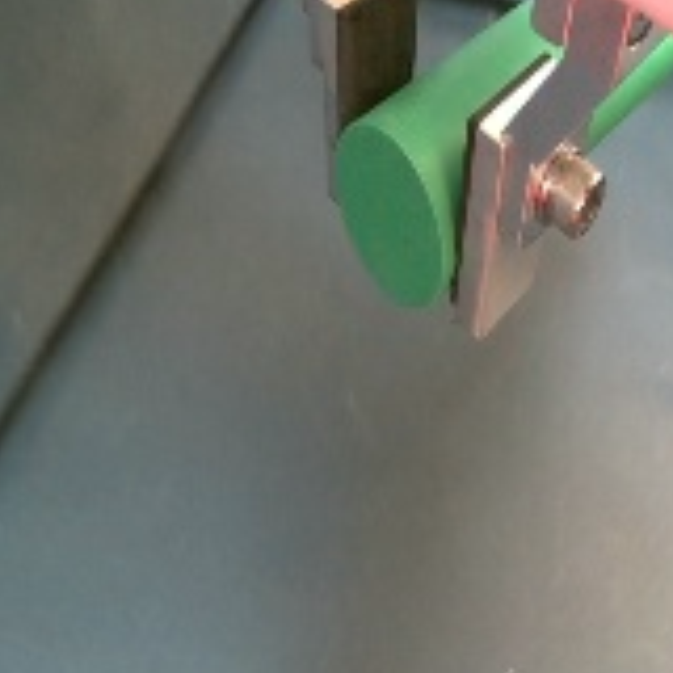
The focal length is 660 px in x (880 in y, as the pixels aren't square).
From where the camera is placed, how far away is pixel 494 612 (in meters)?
0.167

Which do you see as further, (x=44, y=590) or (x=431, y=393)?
(x=431, y=393)

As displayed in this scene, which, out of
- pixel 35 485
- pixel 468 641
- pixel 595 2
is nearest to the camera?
pixel 595 2

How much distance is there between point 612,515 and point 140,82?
189mm

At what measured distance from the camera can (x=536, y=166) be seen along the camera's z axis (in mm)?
105

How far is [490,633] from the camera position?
0.165 m

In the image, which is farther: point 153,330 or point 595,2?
point 153,330

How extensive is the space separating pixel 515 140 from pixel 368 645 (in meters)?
0.103

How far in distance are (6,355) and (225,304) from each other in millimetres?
63

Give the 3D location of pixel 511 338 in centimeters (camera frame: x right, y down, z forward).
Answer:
(5.7, 0.1, 21.0)

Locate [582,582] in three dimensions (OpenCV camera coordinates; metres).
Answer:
(0.066, 0.050, 0.171)

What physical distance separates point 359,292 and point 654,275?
0.104 meters

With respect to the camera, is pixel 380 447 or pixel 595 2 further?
pixel 380 447

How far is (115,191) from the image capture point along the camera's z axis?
0.733ft

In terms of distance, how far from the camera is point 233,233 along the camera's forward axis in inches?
9.08

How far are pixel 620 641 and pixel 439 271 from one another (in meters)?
0.094

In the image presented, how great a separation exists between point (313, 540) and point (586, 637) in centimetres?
7.4

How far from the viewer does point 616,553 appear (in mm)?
175

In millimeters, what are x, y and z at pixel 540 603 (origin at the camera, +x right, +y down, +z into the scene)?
(54, 53, 168)

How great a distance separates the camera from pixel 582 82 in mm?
92

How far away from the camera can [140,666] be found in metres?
0.161

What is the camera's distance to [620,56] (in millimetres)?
87

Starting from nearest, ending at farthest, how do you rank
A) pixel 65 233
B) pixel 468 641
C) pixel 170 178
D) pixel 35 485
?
pixel 468 641 → pixel 35 485 → pixel 65 233 → pixel 170 178
